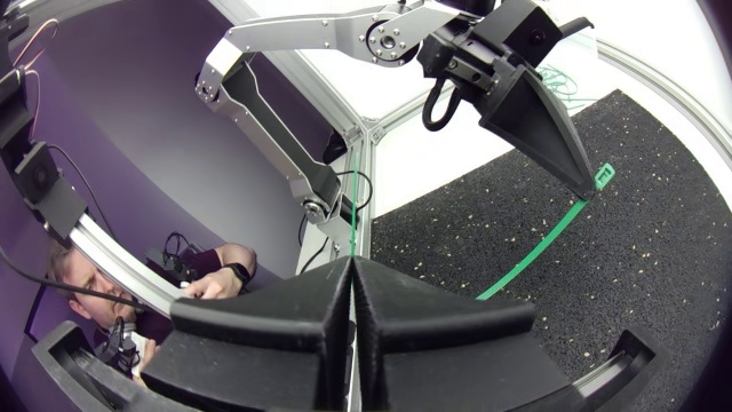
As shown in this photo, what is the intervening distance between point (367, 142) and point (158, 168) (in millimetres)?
1124

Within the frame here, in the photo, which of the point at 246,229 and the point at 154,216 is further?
the point at 246,229

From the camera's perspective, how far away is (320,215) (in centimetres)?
45.6

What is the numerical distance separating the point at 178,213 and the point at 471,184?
1.352 metres

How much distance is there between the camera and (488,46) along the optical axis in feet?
0.487

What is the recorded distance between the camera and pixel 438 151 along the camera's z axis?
556 millimetres

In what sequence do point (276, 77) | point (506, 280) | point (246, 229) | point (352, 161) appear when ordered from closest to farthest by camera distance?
point (506, 280) → point (352, 161) → point (246, 229) → point (276, 77)

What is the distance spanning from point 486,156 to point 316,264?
42.5 centimetres

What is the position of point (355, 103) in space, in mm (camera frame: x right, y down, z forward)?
(-1, -274, 765)

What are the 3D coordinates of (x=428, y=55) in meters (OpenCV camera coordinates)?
(0.039, -0.074, 0.121)

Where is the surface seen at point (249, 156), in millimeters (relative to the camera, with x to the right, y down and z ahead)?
(-648, -227, 1499)

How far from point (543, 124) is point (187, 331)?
0.183 m

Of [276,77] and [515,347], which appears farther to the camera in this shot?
[276,77]

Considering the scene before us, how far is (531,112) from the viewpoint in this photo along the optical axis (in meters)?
0.129

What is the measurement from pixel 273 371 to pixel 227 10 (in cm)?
82.2

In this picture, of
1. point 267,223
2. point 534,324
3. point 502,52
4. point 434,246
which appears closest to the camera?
point 502,52

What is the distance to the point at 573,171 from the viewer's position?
0.355 ft

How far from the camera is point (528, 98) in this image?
124 mm

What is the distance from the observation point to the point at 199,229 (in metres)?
1.216

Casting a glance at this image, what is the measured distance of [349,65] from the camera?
686mm

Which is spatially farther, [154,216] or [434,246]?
[154,216]

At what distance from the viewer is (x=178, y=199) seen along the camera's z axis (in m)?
1.144

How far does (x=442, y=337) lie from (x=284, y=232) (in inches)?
63.46
